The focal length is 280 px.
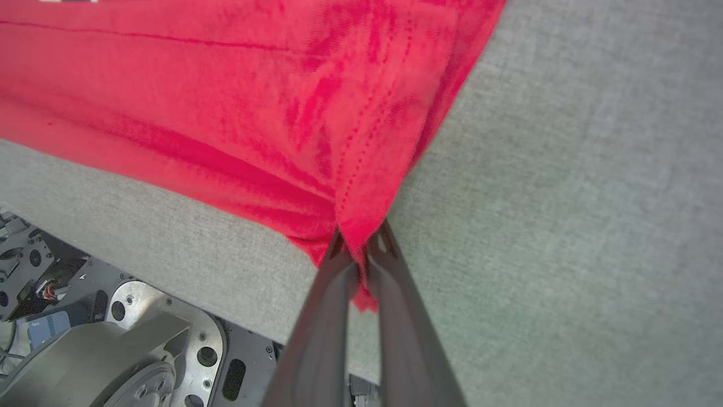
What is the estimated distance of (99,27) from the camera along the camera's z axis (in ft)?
0.330

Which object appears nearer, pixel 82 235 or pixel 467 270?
pixel 467 270

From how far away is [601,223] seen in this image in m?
0.088

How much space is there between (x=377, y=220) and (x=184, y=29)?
9.6cm

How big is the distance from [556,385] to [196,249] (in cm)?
15.5

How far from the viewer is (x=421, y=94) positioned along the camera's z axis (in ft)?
0.273

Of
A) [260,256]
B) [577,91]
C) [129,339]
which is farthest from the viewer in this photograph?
[129,339]

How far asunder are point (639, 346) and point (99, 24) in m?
0.233

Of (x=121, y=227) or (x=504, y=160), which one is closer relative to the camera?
(x=504, y=160)

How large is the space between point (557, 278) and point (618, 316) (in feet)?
0.084

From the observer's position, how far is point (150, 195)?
11.7 centimetres

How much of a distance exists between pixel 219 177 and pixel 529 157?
11.0 centimetres

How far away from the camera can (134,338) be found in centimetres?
29.3

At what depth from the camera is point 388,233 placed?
0.283ft

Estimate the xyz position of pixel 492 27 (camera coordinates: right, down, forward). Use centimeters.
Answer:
(4.0, -5.3, 8.3)

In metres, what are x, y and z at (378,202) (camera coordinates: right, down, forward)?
(0.006, 0.000, 0.089)

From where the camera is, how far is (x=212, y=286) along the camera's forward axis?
0.122 m

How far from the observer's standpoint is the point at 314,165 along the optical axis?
3.70 inches

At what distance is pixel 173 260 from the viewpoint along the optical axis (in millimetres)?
123

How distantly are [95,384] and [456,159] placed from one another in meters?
0.354

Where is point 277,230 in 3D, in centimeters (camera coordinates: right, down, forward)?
(-3.2, 1.2, 10.6)

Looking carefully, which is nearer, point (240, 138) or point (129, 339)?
point (240, 138)

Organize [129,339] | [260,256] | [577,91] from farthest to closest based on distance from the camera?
[129,339], [260,256], [577,91]
